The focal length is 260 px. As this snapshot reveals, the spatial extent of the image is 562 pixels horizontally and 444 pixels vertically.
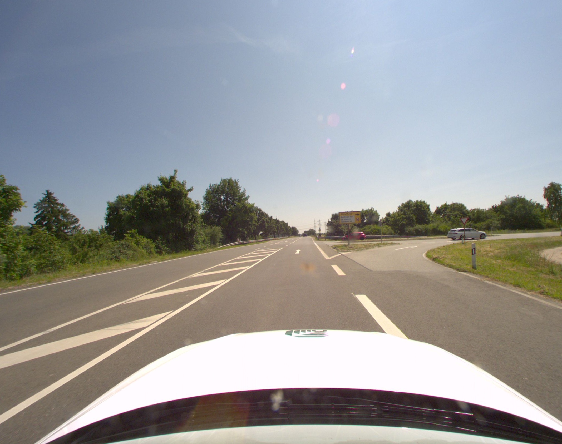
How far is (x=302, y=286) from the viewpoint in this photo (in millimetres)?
7292

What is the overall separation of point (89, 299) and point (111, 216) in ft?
152

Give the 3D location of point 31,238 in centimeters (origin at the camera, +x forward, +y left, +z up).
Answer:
(1469, 1310, -91)

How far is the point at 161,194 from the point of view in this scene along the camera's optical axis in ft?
90.7

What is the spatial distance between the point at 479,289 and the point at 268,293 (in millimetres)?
5519

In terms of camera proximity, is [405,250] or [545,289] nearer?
[545,289]

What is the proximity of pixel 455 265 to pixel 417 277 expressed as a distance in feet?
11.1

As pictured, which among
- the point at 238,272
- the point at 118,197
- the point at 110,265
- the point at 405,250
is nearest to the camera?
the point at 238,272

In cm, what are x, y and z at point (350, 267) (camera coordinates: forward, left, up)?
(1093, -306, -197)

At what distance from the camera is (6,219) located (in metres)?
12.8

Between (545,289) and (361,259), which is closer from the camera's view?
(545,289)

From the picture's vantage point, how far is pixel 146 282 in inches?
351

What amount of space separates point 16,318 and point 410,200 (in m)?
83.7

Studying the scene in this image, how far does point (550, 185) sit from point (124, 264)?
243 ft

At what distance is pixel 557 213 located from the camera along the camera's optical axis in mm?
48747

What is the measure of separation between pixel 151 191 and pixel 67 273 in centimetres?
1529

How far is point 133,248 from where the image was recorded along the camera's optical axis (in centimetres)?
2169

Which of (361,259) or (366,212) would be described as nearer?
(361,259)

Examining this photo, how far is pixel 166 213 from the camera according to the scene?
1066 inches

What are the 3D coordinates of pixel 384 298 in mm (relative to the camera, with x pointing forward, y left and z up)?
(5745, -2435, -1768)

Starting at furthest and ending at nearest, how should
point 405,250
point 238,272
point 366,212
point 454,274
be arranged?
1. point 366,212
2. point 405,250
3. point 238,272
4. point 454,274

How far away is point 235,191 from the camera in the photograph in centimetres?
4719

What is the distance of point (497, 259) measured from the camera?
13636 mm
